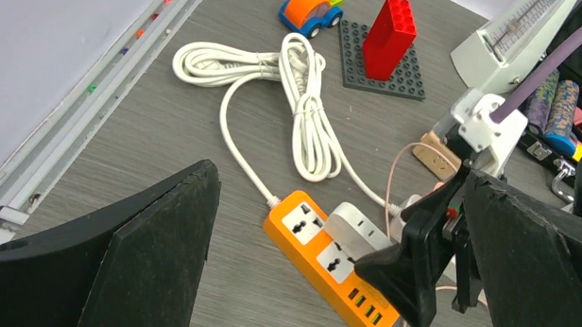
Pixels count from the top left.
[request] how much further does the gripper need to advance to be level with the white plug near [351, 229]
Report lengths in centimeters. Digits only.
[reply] 8.0
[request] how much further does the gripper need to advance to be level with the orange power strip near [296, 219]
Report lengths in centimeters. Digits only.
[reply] 10.7
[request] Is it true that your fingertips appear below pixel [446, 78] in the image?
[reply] yes
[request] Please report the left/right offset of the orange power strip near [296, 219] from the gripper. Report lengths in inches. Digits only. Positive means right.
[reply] -2.0
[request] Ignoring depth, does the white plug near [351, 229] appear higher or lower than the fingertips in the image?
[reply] lower
